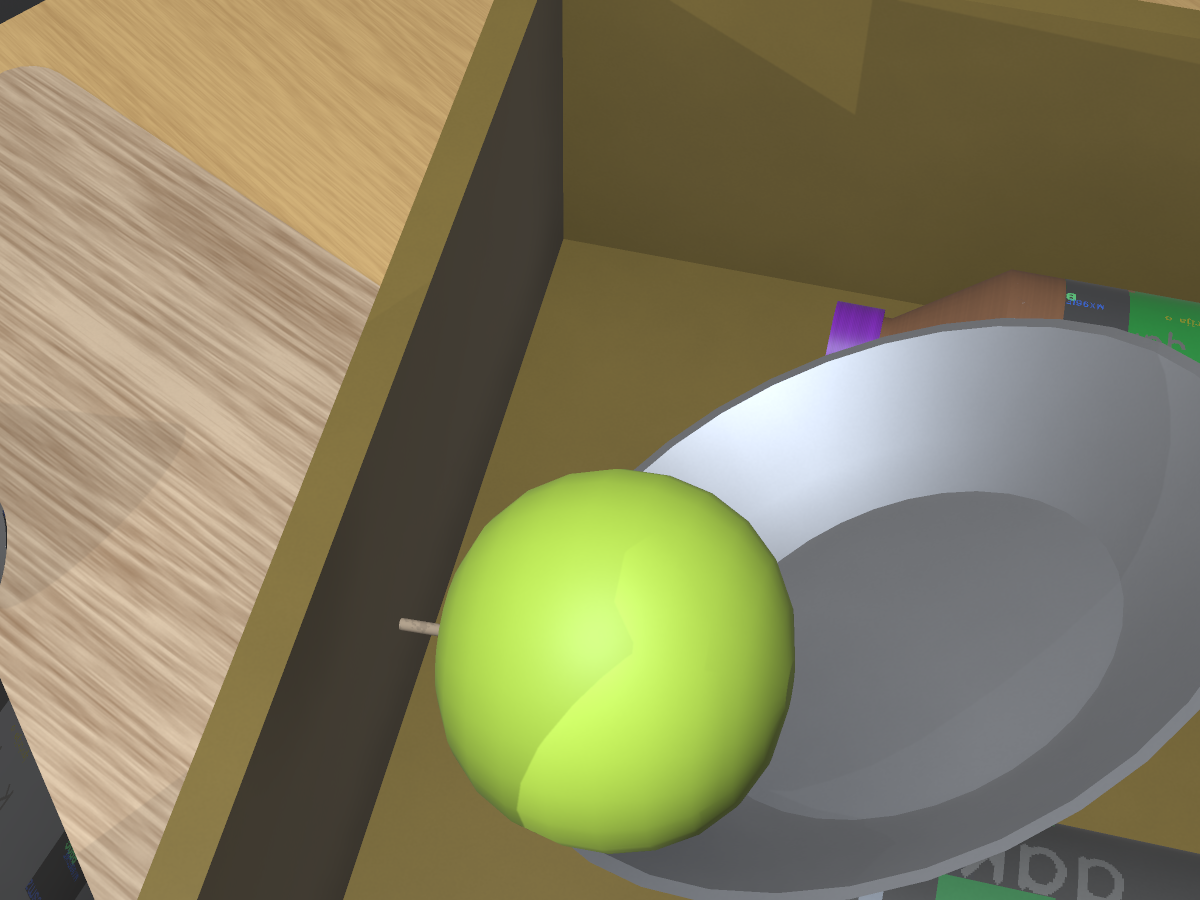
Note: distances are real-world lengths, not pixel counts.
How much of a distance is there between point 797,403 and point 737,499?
2.8cm

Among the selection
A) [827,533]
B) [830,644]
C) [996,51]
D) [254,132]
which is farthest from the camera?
[254,132]

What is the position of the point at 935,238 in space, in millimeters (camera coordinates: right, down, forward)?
(96, -61, 603)

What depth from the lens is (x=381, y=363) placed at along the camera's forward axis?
461 mm

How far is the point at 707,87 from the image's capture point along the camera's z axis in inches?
22.74

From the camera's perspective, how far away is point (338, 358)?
616mm

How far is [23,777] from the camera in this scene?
0.358m

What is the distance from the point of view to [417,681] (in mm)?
547

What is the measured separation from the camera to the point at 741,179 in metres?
0.603

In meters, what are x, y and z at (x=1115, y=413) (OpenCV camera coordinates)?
(0.114, -0.008, 0.467)

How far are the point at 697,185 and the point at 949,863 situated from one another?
0.279 m

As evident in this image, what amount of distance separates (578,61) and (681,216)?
0.063m

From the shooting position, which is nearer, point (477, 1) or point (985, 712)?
point (985, 712)

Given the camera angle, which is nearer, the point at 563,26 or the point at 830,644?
the point at 830,644

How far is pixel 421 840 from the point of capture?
52.0 centimetres

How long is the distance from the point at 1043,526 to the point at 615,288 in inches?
7.81

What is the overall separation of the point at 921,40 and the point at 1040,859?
22.1cm

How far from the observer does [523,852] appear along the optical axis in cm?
51.9

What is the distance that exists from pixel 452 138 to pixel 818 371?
105 millimetres

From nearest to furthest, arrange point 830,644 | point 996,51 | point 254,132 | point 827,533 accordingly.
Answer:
1. point 830,644
2. point 827,533
3. point 996,51
4. point 254,132

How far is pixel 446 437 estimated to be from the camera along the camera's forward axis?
1.724 feet

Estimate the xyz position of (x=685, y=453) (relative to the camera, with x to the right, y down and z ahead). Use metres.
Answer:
(0.021, 0.001, 0.512)

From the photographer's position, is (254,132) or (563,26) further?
(254,132)
